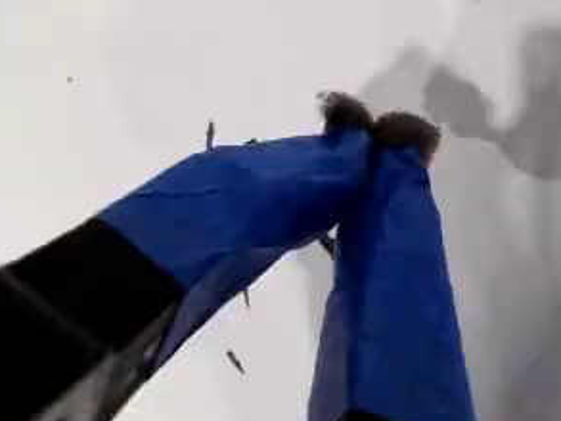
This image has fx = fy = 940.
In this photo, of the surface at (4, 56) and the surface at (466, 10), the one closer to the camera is the surface at (466, 10).
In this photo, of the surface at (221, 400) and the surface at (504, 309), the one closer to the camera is the surface at (504, 309).
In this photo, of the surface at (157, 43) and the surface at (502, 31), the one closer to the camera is the surface at (502, 31).
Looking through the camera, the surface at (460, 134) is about 20.8 centimeters away.
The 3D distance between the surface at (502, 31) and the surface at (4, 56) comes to 16.7 centimeters.
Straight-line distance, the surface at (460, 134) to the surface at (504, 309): 4.1 centimeters.
